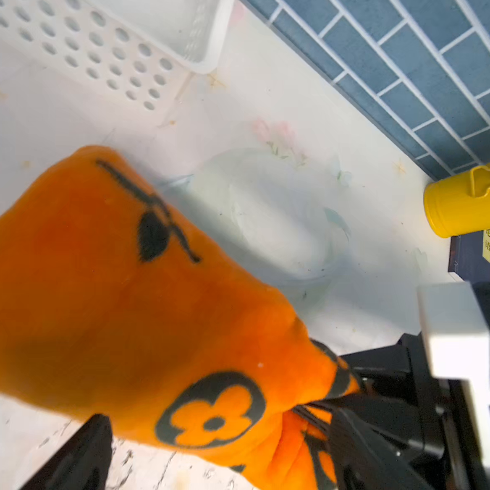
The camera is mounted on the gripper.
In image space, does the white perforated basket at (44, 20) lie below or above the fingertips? Above.
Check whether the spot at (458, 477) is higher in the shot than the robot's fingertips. No.
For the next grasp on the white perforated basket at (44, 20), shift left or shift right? Left.
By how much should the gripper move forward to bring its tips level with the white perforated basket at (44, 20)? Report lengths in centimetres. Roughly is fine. 16 centimetres.
